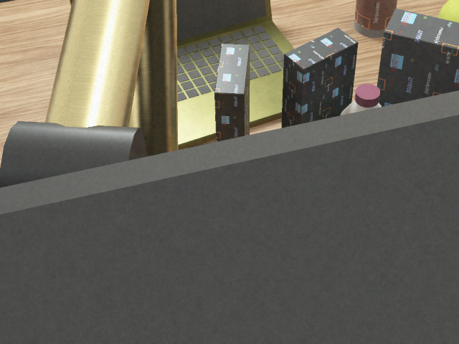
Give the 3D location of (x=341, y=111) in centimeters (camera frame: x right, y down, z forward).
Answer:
(14.9, -8.1, 123.9)

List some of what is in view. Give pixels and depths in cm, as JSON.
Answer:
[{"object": "box", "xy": [318, 79], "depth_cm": 116.4}]

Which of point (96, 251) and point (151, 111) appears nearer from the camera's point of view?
point (96, 251)

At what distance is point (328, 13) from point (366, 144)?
0.984 m

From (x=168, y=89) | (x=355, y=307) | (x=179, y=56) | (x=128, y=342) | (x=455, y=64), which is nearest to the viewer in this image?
(x=128, y=342)

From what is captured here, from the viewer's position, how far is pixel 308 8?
1.512 meters

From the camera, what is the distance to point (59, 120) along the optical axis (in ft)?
2.198

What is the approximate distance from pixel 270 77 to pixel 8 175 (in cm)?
78.1

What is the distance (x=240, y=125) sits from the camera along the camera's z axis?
3.737 feet

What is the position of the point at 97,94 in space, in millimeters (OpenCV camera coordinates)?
(-97, -56, 681)

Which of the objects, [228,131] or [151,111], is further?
[228,131]

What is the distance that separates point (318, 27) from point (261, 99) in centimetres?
20.6

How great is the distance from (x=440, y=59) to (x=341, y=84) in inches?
5.48

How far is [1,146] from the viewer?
1299 millimetres

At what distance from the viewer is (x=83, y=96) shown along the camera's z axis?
67.8 cm

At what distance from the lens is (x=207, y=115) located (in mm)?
1320

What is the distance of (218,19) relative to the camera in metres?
1.436

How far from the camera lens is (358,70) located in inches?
55.20
